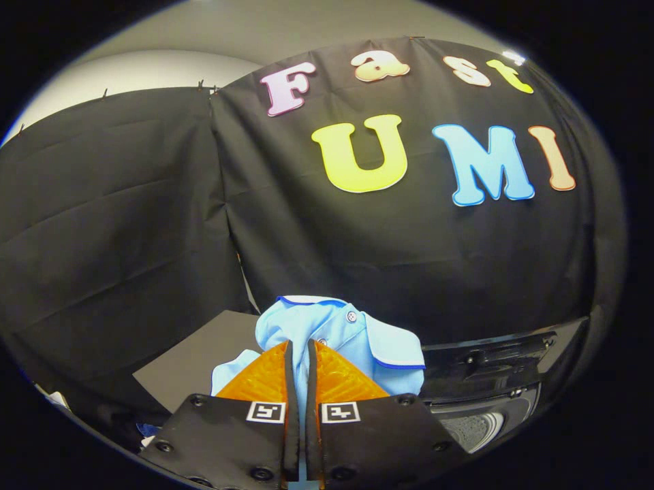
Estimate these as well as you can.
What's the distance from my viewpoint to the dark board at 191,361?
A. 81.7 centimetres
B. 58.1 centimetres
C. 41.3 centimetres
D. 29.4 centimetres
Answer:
D
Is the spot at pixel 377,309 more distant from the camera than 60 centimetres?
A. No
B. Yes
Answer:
B
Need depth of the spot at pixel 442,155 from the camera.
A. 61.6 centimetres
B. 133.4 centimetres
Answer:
A
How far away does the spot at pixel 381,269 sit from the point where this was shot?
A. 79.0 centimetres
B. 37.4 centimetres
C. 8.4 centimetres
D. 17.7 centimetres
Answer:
A
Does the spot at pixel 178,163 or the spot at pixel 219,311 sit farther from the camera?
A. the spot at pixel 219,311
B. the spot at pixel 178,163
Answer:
A
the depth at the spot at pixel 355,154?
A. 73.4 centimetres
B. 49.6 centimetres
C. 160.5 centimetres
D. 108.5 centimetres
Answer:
A
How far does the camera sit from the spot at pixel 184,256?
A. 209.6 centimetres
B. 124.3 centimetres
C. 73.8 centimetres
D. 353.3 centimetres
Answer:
C
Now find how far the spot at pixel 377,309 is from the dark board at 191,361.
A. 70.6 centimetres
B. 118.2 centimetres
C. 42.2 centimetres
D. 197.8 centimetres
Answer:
A
